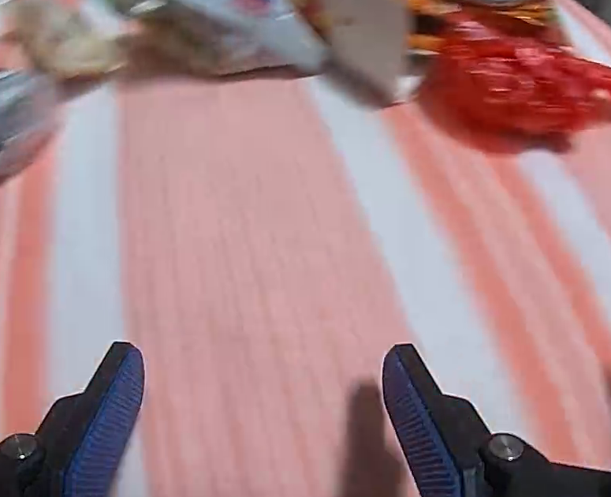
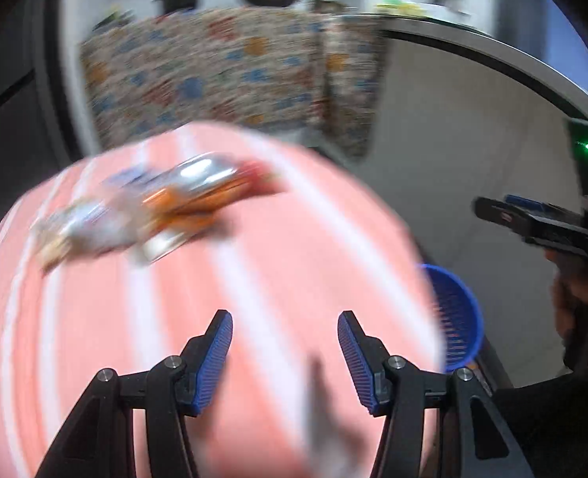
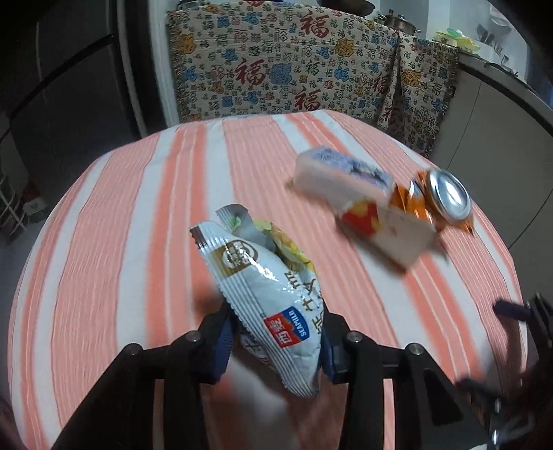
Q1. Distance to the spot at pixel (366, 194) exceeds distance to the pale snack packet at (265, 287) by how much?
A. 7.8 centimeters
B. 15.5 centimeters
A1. A

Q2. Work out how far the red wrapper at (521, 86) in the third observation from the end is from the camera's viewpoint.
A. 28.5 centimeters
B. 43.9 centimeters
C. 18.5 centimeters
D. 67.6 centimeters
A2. C

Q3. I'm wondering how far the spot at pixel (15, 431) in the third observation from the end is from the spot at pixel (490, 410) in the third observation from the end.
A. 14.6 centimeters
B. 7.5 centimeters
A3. A

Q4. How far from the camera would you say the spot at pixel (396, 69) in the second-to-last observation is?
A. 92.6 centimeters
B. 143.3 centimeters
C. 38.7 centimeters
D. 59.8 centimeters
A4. D

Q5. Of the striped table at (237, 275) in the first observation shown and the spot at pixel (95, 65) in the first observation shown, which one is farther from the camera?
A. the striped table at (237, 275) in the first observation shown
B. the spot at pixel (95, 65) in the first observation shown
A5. B

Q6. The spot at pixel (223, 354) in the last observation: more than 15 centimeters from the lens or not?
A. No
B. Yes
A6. A

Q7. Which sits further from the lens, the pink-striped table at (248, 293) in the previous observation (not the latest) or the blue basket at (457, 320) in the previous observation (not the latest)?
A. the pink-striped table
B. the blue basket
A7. B

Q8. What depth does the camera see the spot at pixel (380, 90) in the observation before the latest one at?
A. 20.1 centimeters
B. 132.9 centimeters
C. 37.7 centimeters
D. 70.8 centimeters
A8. D

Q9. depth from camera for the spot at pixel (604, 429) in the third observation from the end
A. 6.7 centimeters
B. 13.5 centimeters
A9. B

